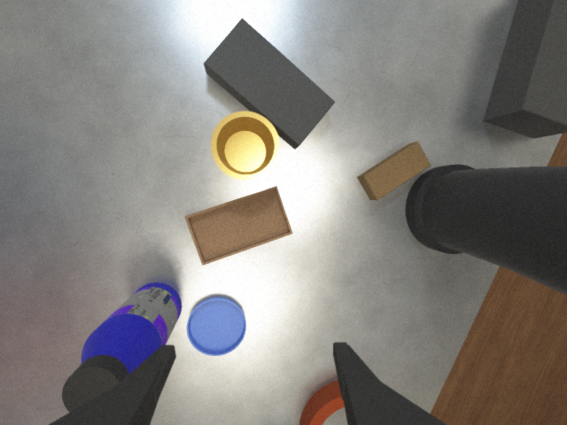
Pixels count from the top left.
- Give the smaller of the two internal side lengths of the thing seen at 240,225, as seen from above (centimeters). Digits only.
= 4
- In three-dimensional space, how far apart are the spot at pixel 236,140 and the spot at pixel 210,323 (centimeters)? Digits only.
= 18
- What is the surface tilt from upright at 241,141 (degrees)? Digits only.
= 90
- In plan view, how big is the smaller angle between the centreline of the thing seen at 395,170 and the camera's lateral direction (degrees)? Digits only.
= 32
